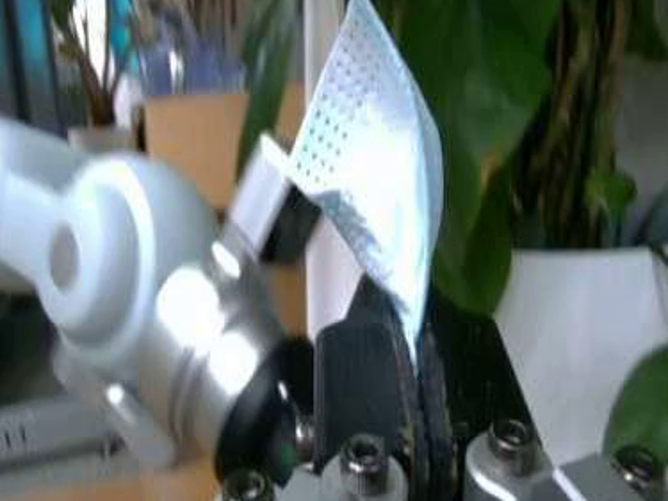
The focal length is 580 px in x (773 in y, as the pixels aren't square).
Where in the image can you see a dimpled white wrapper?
(380, 163)

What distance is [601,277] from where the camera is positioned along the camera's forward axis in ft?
1.639

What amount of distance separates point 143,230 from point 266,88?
275 mm

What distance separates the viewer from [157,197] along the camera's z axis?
0.297 m

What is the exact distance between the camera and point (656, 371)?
39.1cm

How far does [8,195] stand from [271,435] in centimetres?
20.2

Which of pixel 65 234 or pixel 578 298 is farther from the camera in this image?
pixel 578 298

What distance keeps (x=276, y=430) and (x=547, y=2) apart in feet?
0.990

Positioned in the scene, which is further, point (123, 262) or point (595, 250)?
point (595, 250)

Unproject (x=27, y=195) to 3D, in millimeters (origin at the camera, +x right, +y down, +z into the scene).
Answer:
(-178, -24, 333)

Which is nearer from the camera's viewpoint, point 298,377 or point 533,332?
point 298,377

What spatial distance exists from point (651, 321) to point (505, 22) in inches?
9.63

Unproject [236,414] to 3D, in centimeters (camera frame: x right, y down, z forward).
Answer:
(-4.5, 5.7, 26.3)

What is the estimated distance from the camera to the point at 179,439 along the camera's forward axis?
0.291 metres

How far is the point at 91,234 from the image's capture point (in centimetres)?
28.2

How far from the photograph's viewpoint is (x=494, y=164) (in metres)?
0.389

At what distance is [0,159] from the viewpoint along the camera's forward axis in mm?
342

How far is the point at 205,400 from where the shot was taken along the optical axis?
0.273 metres
